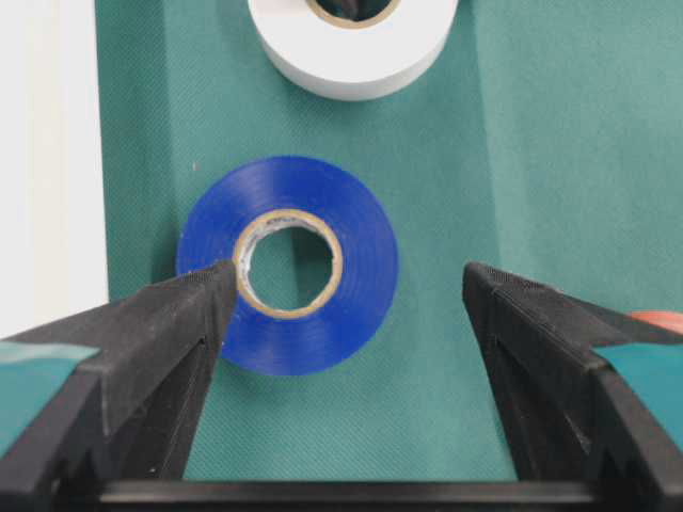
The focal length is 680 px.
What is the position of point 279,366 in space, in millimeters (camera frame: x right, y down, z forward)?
(-17, 38, 224)

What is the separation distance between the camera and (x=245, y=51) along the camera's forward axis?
25.8 cm

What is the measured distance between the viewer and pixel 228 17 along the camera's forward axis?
0.260 meters

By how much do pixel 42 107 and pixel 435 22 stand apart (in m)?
0.148

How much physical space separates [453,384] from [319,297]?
5.8 cm

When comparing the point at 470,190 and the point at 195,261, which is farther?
the point at 470,190

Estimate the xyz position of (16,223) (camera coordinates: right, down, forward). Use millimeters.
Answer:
(-115, -10, 247)

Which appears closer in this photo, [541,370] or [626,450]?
[626,450]

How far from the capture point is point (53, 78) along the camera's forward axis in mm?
255

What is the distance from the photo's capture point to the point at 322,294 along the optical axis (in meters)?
0.227

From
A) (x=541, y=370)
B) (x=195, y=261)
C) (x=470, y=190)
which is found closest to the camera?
(x=541, y=370)

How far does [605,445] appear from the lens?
3.77 inches

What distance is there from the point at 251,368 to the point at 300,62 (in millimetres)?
107

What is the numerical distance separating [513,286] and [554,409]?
0.083 feet

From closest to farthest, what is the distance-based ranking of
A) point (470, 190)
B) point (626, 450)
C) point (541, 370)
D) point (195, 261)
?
1. point (626, 450)
2. point (541, 370)
3. point (195, 261)
4. point (470, 190)

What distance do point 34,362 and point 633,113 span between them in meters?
0.230

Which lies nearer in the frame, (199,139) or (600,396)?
(600,396)

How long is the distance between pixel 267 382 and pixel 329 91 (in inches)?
4.21

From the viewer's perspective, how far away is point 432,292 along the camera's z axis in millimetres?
244

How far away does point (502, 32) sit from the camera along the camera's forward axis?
0.845 ft

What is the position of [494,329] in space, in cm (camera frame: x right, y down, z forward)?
(3.4, 1.6, 14.2)

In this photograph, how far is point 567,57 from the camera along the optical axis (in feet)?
0.840

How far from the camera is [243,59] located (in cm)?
25.7
